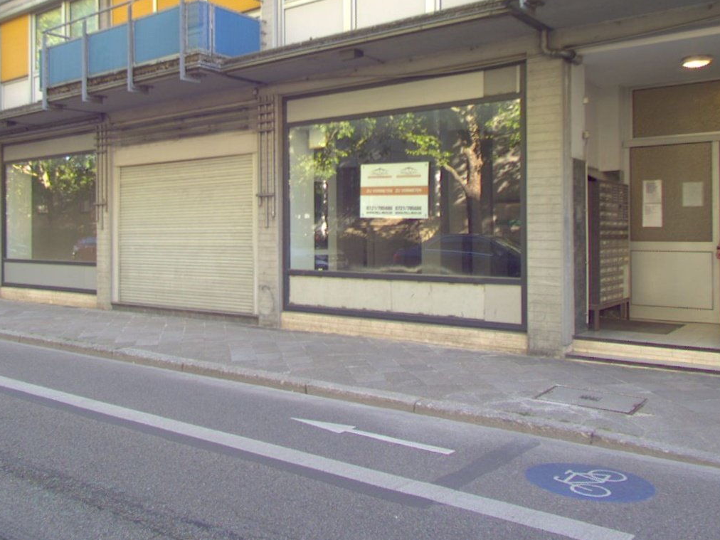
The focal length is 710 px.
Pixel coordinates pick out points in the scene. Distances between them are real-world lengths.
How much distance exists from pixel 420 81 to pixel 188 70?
122 inches

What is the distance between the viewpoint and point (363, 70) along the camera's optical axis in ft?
30.9

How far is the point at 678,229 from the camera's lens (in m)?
9.94

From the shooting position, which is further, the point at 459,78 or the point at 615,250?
the point at 615,250

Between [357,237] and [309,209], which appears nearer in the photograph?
[309,209]

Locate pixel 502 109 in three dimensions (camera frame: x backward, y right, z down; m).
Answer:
(-9.36, 1.78, -2.00)

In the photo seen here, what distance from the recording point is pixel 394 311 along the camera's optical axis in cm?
949

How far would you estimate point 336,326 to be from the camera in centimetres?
993

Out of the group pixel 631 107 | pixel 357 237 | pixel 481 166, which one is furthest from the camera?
pixel 357 237

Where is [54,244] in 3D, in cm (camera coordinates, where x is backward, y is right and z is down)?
(-2020, -915, -70)

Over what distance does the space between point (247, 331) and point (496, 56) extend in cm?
490

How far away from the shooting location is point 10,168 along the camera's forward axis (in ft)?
48.4

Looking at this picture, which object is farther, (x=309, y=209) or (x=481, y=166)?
(x=481, y=166)

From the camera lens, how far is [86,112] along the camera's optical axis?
12.1 meters

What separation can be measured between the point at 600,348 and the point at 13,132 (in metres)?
12.0

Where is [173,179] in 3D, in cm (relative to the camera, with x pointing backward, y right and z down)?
(-1162, -314, -148)

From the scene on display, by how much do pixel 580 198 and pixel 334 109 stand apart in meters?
3.40

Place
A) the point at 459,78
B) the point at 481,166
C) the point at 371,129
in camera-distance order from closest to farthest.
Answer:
the point at 459,78 → the point at 371,129 → the point at 481,166

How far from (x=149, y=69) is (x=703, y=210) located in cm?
759

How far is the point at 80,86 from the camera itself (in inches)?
420

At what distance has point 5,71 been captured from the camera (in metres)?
14.4

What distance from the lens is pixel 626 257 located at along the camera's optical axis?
33.8 feet

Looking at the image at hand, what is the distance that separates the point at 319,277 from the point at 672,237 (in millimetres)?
4628
